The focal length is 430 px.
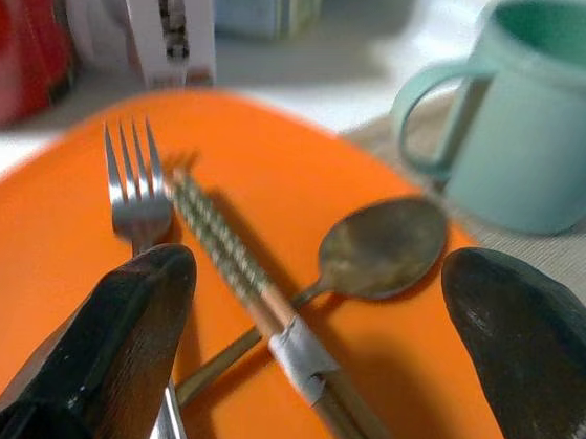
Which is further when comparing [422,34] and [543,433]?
[422,34]

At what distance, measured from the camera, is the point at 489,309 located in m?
0.084

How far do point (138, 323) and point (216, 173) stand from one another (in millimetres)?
154

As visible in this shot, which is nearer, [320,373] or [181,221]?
[320,373]

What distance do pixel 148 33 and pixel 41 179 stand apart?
0.098 meters

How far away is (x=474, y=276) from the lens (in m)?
0.089

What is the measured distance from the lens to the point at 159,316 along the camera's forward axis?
3.09 inches

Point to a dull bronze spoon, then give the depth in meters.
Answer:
(384, 246), 0.185 meters

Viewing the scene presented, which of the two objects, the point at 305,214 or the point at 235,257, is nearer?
the point at 235,257

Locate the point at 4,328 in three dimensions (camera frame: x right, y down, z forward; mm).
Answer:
(-110, 42, 157)

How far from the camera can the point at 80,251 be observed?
0.182m

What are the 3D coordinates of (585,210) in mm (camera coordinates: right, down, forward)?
(127, -4, 184)

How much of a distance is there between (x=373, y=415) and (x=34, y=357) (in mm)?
103

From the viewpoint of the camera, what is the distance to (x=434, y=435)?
0.452 feet

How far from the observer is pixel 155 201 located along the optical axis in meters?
0.192

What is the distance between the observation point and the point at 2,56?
0.676 feet

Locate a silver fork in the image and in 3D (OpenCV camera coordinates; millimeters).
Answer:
[135, 192], at (-73, -13, 194)

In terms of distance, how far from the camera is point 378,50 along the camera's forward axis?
332 millimetres

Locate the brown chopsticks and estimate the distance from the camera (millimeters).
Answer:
(264, 308), 154 millimeters

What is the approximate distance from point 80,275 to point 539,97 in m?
0.193
